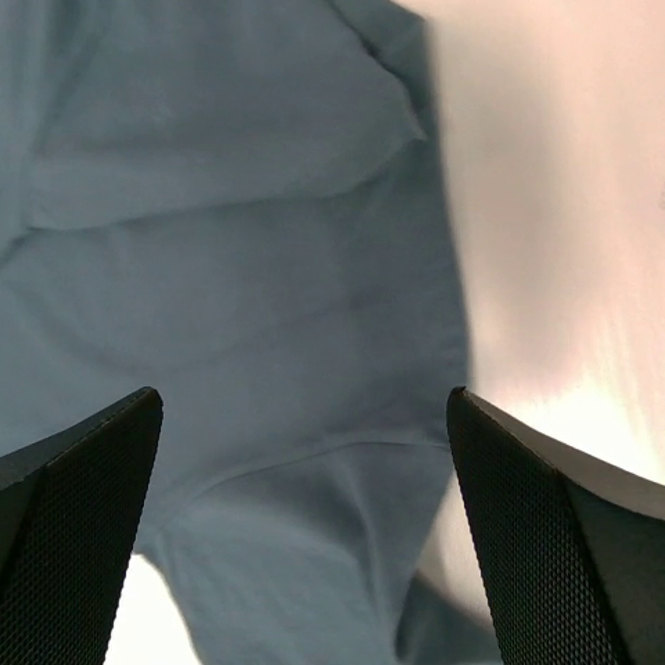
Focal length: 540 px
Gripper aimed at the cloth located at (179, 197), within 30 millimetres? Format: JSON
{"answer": false}
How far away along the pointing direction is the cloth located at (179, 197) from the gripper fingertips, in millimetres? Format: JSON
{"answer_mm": 147}
